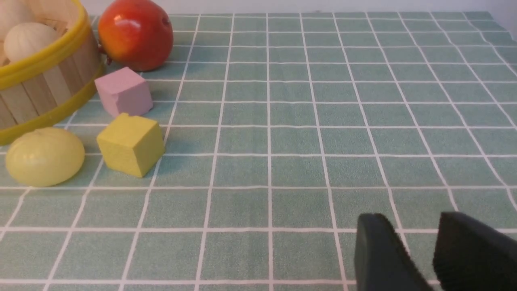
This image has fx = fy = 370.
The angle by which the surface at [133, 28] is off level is 65 degrees.
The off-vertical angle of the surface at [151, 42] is 1 degree.
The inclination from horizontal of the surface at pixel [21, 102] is 87 degrees.
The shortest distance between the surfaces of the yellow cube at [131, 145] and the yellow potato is 16 millimeters.
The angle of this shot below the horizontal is 43 degrees.
